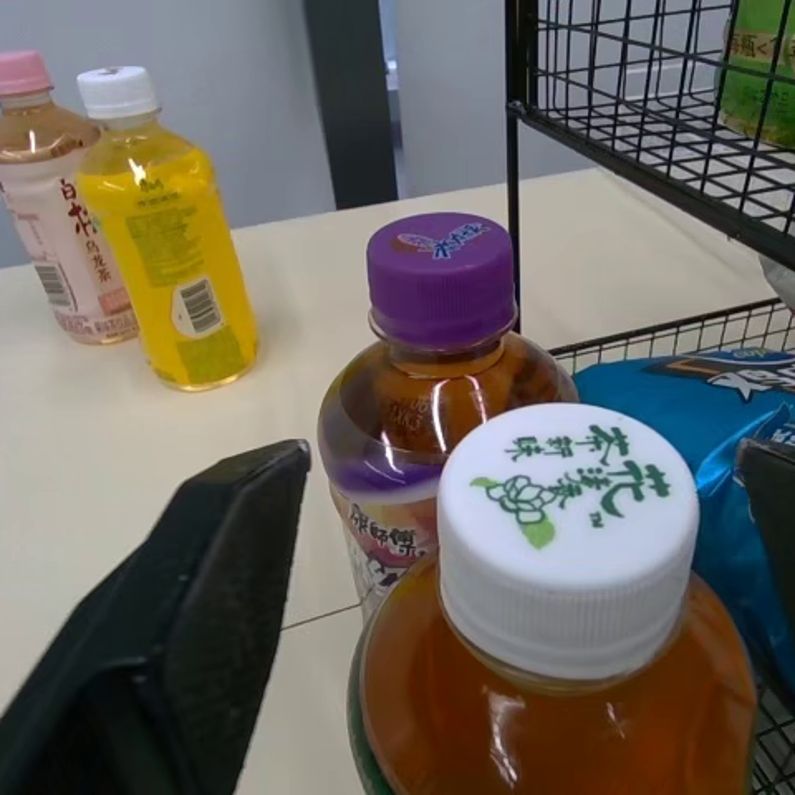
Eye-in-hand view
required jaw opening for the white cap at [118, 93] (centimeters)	2.9
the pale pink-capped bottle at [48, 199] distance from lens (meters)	0.339
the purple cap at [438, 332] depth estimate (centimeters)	12.3
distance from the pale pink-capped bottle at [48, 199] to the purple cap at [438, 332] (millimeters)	319
